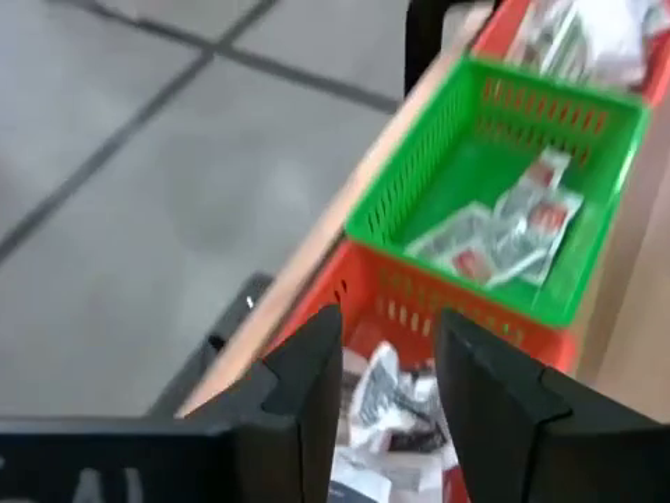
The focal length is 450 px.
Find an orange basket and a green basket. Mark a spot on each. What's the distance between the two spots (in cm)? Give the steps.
Orange basket: pixel (496, 39), depth ~ 30.2 cm
Green basket: pixel (501, 112), depth ~ 29.3 cm
Offset in the image plane ~ 5.2 cm
Depth offset = 30.2 - 29.3 = 0.9 cm
Straight-line distance = sqrt(offset in the image plane**2 + depth offset**2) = sqrt(5.2**2 + 0.9**2) = 5.3 cm
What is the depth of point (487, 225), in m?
0.270
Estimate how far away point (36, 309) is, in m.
1.275
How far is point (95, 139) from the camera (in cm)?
162.2
